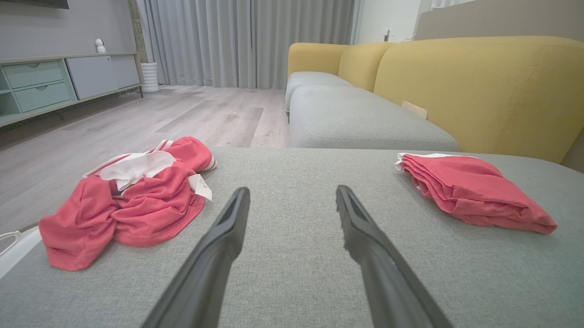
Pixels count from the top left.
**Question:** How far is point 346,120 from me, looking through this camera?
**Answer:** That's 0.803 metres.

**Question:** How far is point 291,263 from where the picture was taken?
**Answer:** Approximately 0.236 metres.

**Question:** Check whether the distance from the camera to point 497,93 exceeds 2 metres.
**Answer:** nope

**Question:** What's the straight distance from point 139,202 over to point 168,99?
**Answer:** Estimated: 2.906 metres.

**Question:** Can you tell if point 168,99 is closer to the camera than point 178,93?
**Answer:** yep

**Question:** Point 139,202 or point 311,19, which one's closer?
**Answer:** That's point 139,202.

